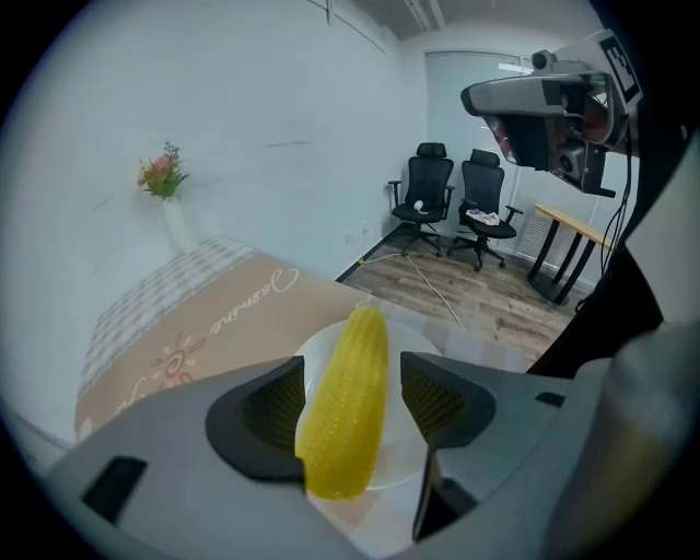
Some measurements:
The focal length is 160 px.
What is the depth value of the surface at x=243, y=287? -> 10.9 inches
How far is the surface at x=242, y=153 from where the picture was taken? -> 20.5 inches
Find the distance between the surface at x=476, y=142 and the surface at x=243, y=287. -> 98.7 inches
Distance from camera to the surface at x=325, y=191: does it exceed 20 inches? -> yes
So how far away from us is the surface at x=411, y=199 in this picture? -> 73.1 inches
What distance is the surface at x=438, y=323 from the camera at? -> 7.2 inches
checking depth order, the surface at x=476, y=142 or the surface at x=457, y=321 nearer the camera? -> the surface at x=457, y=321
